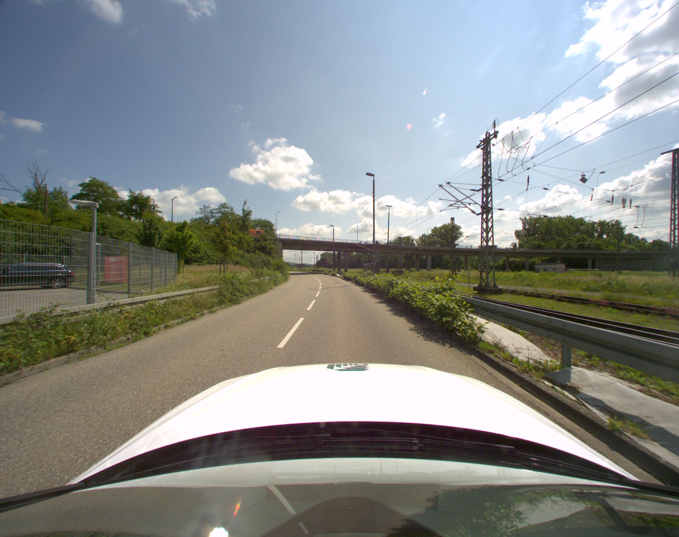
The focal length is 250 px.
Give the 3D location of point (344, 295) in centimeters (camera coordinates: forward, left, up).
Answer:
(1420, -3, -155)

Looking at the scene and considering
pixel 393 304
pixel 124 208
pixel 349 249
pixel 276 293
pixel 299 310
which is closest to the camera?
pixel 299 310

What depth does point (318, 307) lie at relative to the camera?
9785 millimetres

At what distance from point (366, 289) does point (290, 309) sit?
29.5 feet

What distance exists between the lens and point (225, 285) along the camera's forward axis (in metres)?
11.1

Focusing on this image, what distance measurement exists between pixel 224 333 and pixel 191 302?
3121mm

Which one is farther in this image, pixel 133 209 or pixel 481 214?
pixel 133 209

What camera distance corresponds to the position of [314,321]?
7.33 m

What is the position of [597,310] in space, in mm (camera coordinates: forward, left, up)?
(10883, -10858, -1817)

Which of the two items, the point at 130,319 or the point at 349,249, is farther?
the point at 349,249

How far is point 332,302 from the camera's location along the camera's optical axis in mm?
10998

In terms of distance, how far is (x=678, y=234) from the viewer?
85.5 ft

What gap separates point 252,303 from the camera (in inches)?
452

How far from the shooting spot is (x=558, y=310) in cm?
1071

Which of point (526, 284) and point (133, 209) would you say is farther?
point (133, 209)

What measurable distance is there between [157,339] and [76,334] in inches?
52.9

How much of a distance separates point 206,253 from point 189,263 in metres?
3.05

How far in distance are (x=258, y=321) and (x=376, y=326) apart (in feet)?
11.5

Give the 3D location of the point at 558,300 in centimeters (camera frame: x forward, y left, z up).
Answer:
(1410, -1187, -182)

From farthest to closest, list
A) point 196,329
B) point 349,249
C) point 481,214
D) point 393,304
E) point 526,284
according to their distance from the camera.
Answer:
1. point 349,249
2. point 526,284
3. point 481,214
4. point 393,304
5. point 196,329

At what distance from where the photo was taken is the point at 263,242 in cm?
4787

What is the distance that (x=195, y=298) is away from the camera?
867 centimetres

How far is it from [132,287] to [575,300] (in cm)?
2038
